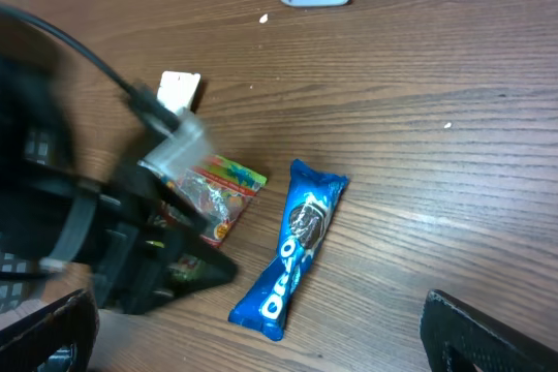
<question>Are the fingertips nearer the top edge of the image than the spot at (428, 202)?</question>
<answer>no</answer>
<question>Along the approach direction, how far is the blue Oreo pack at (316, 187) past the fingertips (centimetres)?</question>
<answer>22.7 cm</answer>
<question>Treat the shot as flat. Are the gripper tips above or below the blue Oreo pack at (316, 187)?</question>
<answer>below</answer>
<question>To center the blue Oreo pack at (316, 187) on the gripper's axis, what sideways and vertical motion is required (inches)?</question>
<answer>2.2 in to the right, 2.7 in down</answer>
